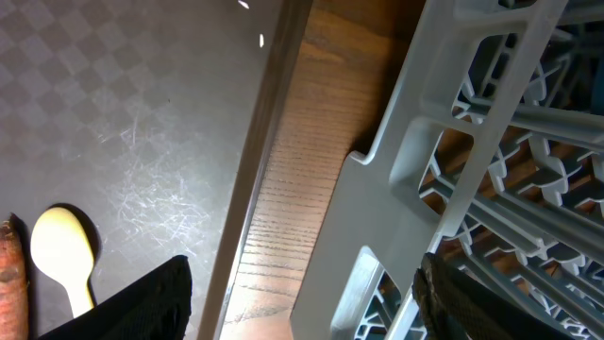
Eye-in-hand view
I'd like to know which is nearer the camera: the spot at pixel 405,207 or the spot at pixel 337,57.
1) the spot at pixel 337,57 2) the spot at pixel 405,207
2)
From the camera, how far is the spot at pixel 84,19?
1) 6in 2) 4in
1)
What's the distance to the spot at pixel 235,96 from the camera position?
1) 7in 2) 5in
1)
